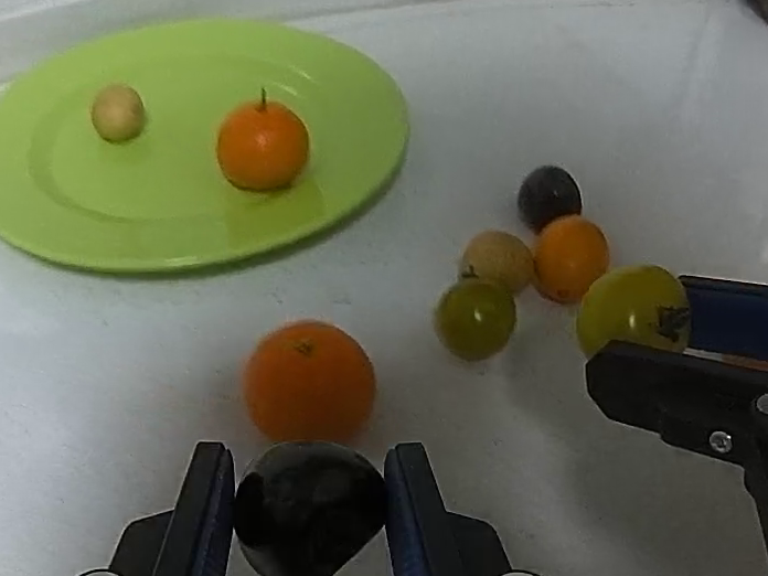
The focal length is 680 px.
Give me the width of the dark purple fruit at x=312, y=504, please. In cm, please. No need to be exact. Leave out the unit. 3
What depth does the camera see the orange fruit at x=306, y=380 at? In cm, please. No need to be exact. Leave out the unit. 19
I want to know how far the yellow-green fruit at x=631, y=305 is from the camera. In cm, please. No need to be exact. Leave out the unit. 14
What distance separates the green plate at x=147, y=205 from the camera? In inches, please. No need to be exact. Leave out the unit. 11
